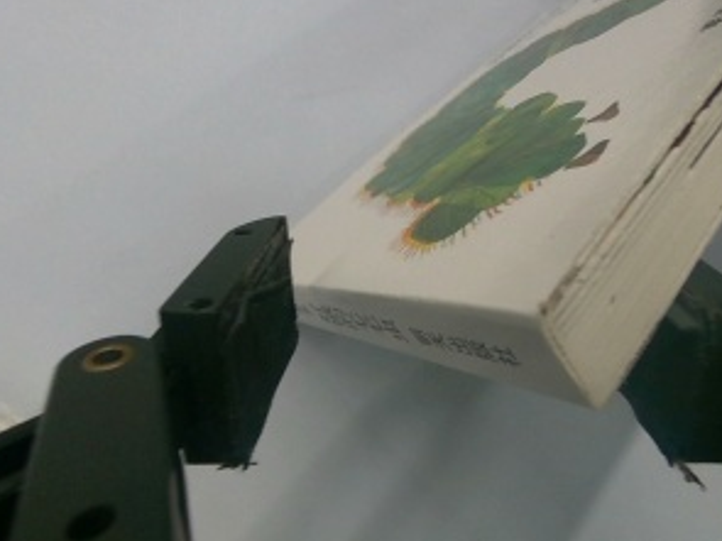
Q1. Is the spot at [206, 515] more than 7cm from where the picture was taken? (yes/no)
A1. yes

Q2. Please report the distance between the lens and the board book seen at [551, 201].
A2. 8.2cm

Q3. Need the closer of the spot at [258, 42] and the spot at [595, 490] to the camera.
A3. the spot at [595, 490]

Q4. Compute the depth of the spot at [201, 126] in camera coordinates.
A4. 21.3cm

